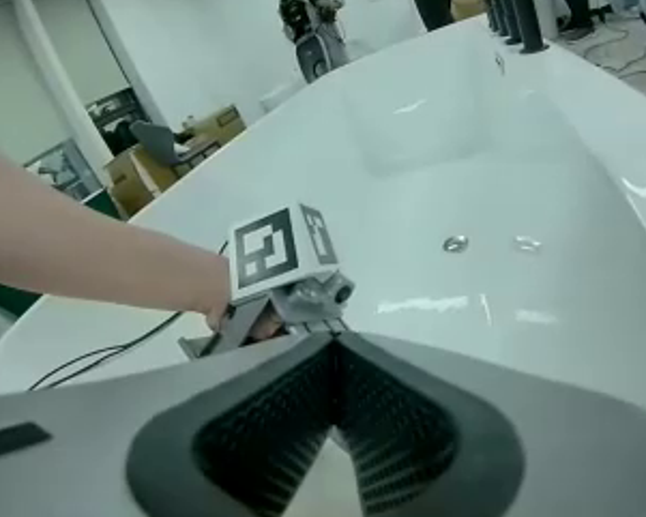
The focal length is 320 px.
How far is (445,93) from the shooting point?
1.038 m

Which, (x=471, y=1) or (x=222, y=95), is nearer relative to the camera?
(x=471, y=1)

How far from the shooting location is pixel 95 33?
2450 mm

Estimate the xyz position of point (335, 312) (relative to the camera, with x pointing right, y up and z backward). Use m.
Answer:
(0.011, -0.047, -0.291)

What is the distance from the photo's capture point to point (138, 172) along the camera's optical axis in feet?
7.344

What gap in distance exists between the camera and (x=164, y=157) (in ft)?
7.169

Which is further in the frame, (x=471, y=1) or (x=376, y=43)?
(x=376, y=43)

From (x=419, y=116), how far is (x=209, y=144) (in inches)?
67.53

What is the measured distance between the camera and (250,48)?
352.7 centimetres

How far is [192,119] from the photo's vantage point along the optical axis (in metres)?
3.218

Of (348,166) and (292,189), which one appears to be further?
(348,166)

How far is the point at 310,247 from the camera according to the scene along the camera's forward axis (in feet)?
0.796

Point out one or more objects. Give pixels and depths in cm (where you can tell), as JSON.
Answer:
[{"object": "tub", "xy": [554, 189]}, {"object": "drain", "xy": [456, 245], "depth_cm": 80.4}]

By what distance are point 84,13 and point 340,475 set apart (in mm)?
4111

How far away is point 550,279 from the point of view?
1.899ft

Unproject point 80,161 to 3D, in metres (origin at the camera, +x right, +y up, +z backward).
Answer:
(-2.258, 0.766, -2.549)

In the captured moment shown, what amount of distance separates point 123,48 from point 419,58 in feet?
10.570

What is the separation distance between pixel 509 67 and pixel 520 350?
474 mm
